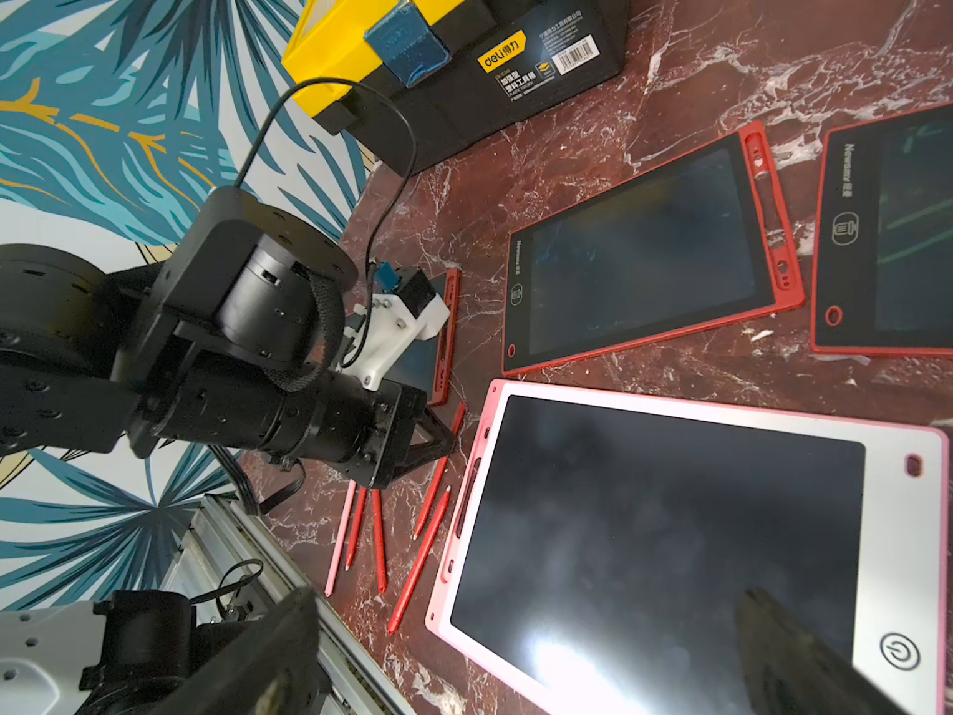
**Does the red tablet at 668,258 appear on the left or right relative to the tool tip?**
right

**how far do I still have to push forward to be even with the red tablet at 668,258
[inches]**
9.8 in

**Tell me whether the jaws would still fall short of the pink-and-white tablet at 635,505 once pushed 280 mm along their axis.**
no

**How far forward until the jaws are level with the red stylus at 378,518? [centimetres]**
22.9 cm

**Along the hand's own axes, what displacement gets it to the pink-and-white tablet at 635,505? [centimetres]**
6.9 cm to the right; 10.2 cm down; 13.8 cm forward

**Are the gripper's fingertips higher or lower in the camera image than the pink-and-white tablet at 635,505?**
lower

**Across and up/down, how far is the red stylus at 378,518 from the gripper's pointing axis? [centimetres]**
13.8 cm to the left; 20.4 cm down

